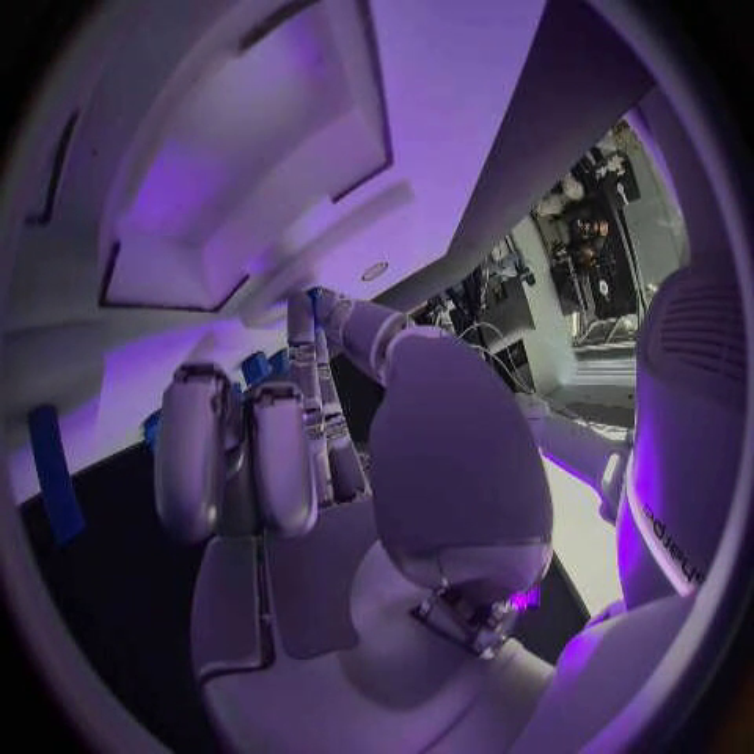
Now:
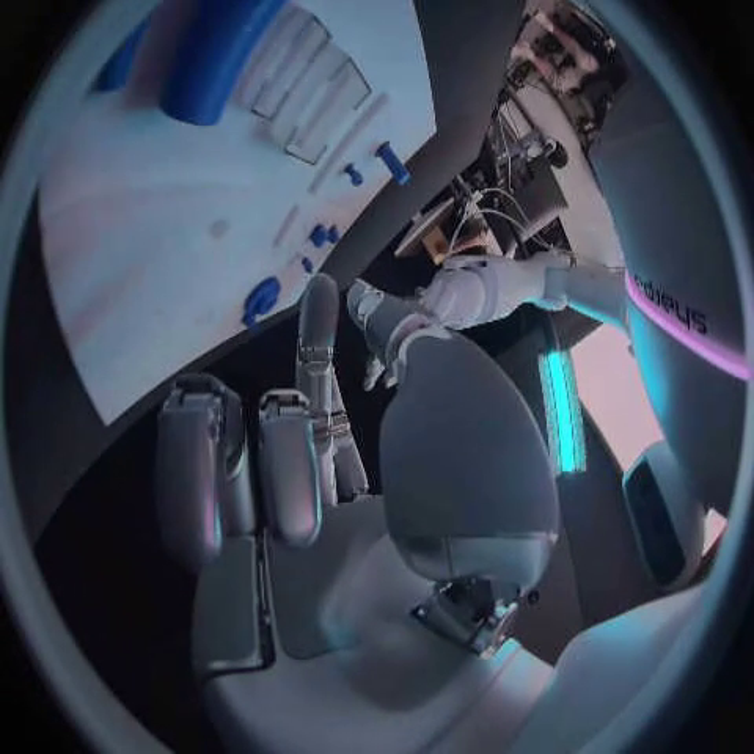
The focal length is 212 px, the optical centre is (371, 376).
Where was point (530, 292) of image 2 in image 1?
hidden
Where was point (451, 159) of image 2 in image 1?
[444, 279]
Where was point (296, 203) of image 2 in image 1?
[208, 335]
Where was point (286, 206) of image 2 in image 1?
[189, 341]
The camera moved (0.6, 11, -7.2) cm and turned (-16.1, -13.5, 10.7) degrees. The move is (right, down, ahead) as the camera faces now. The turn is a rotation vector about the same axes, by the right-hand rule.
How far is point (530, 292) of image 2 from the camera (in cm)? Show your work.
Same point in image 1: hidden, so can't triangulate
Depth by eye ~ 37.7 cm
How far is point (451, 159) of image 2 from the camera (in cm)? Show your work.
Same point in image 1: (444, 279)
Lens distortion: too large to triangulate
Depth by eye ~ 36.9 cm
